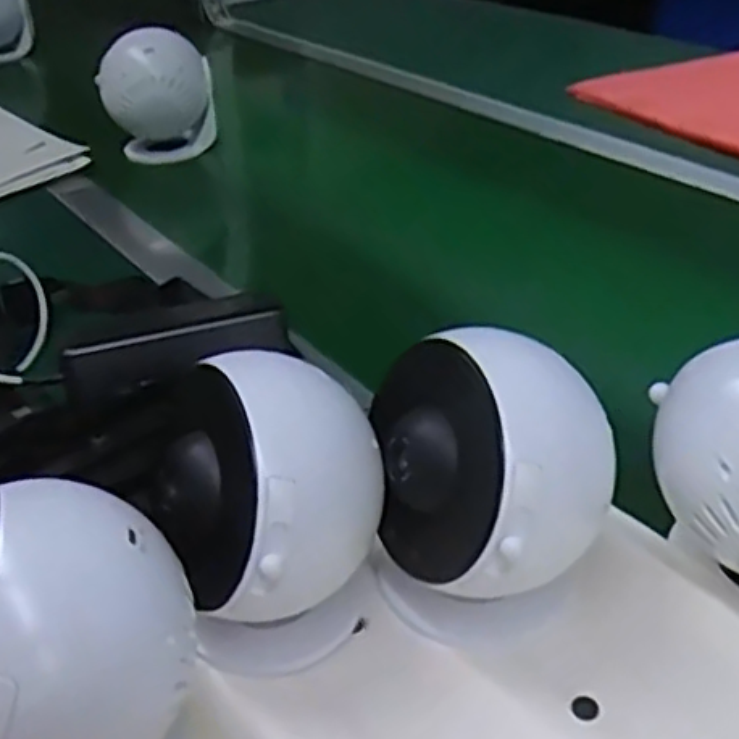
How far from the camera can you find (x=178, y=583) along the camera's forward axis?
1.032 ft

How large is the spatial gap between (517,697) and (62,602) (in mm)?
186

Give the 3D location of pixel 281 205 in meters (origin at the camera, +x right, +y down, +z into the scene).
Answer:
(-0.153, -0.285, 1.574)

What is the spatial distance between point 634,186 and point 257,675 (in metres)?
1.030

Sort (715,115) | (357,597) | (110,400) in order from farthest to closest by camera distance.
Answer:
1. (715,115)
2. (110,400)
3. (357,597)

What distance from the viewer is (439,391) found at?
0.365m

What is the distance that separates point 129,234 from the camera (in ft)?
3.137

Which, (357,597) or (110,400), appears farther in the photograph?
(110,400)

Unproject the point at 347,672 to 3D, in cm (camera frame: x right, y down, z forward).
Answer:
(-0.9, 12.6, 38.5)

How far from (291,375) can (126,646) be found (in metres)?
0.119

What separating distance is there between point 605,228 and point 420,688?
1.046m

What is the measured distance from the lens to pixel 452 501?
0.357 metres

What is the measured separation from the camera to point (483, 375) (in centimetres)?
35.0

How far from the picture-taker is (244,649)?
0.387 meters

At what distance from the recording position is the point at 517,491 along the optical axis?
332 mm

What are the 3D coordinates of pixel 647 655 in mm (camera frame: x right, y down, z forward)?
(112, 115, 379)

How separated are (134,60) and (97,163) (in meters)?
0.108

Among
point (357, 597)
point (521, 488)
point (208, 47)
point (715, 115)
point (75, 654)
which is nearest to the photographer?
point (75, 654)

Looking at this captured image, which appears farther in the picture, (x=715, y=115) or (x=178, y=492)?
(x=715, y=115)

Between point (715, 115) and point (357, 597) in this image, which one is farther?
point (715, 115)

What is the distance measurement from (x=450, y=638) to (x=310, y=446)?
0.120 metres

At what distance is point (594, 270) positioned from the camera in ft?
4.576

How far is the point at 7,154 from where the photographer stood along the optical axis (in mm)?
911
